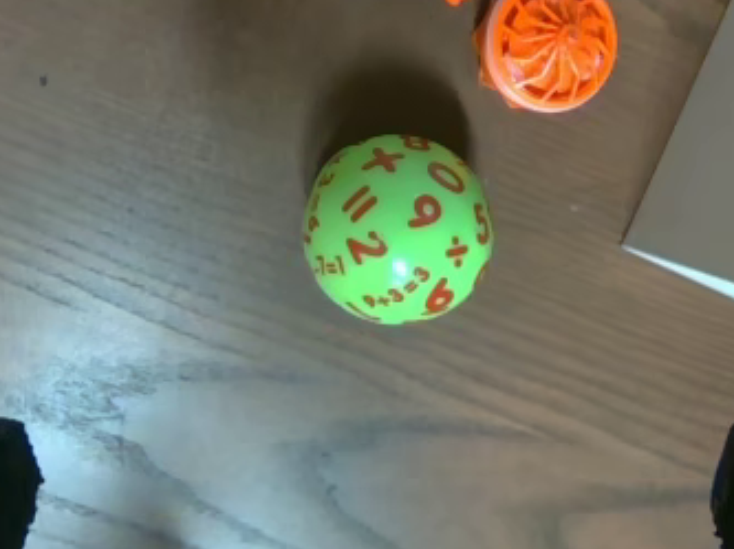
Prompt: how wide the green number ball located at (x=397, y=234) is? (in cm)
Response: 6.1 centimeters

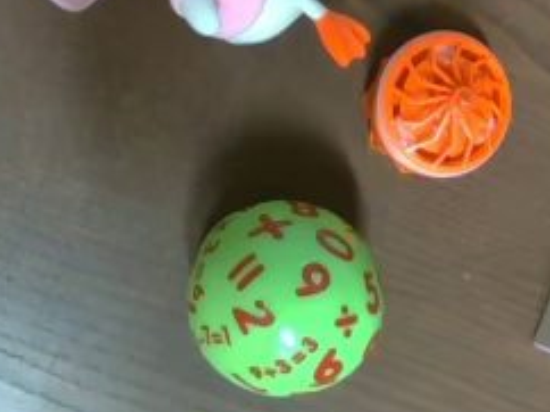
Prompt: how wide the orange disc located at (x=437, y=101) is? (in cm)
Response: 5.2 centimeters

